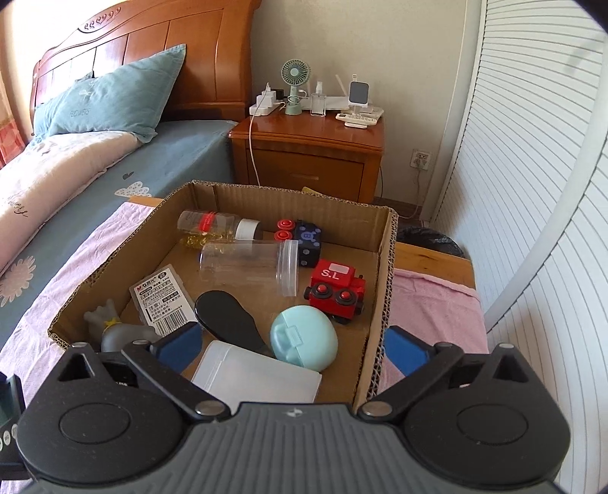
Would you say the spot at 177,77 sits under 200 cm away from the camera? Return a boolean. True
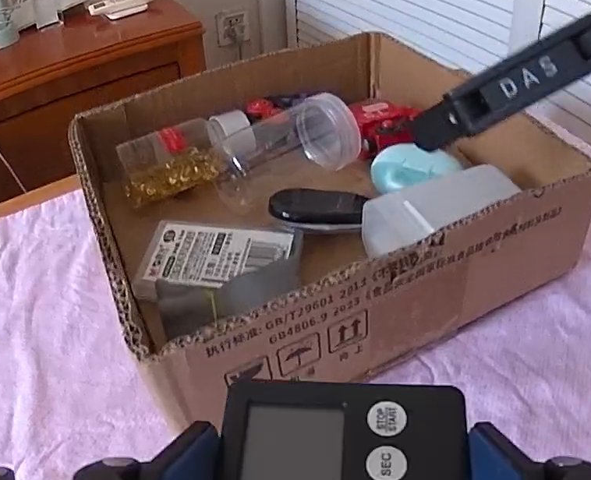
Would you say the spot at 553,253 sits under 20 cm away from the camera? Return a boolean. False
